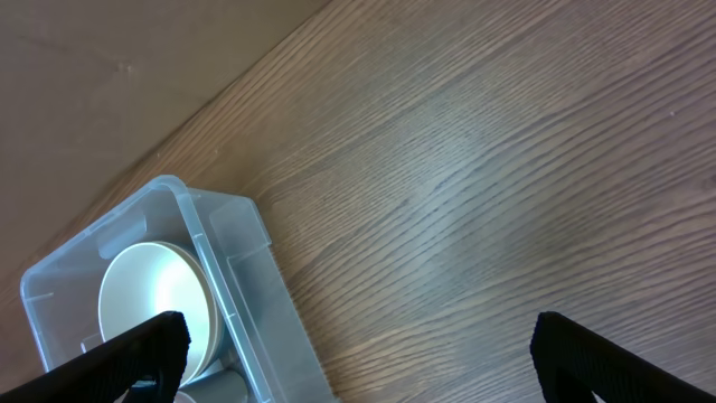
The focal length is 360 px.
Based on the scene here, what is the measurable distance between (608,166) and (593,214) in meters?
0.05

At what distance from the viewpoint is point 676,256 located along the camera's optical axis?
319 millimetres

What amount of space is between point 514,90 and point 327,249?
0.27m

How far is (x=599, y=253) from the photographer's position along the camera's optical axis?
340 millimetres

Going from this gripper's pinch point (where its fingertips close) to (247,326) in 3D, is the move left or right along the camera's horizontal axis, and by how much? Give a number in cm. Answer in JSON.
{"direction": "left", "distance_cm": 10.0}

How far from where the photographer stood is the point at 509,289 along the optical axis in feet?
1.21

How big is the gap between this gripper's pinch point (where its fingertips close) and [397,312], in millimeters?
330

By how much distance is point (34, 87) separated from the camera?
33.8cm

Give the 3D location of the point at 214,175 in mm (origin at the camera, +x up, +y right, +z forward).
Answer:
(34, -193, 498)

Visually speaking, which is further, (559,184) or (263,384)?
(559,184)

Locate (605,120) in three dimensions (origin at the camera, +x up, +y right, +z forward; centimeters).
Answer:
(7.5, 23.5, 33.7)

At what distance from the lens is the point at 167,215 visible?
40.0 centimetres

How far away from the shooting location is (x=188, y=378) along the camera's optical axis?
0.39 metres

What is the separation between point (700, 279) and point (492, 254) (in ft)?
0.56

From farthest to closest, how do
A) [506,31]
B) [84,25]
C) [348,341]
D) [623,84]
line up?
[348,341] → [506,31] → [623,84] → [84,25]

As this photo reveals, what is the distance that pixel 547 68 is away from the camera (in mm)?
354

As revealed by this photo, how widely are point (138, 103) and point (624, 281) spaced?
21.73 inches

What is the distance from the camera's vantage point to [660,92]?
12.70 inches

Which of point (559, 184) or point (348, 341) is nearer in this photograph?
point (559, 184)

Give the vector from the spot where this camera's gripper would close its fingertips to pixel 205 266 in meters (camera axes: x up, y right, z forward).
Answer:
(-0.027, -0.138, 0.239)

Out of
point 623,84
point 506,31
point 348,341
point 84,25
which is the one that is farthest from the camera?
point 348,341

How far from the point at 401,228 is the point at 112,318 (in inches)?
14.43

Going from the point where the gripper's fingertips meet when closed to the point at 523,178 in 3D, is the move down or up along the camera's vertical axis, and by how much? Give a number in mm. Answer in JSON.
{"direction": "up", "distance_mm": 56}

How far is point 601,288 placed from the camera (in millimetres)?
339

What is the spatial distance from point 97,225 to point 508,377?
0.46m

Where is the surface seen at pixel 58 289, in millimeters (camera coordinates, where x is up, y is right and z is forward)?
(-111, -367, 445)

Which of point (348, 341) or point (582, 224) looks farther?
point (348, 341)
